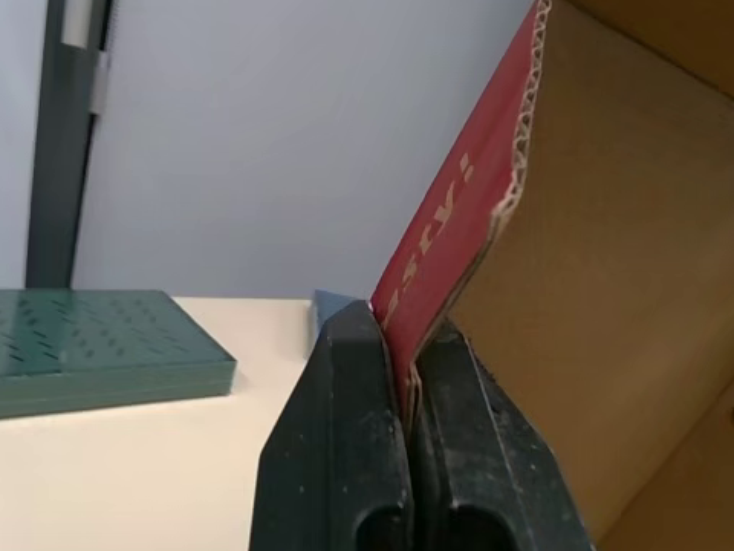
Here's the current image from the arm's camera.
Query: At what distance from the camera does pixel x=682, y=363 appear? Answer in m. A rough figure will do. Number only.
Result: 0.23
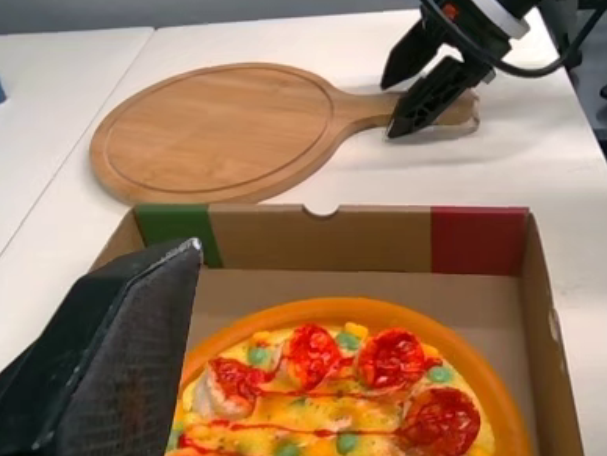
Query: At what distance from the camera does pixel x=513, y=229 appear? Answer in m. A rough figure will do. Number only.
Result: 0.31
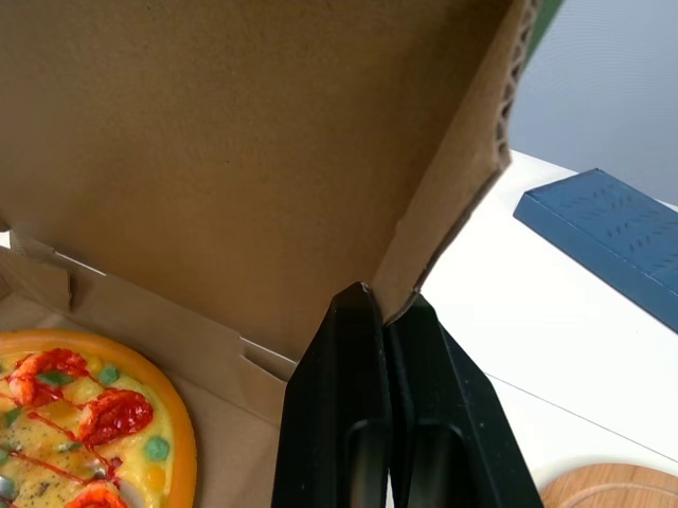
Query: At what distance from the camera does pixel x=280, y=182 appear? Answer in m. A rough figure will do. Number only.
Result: 0.11
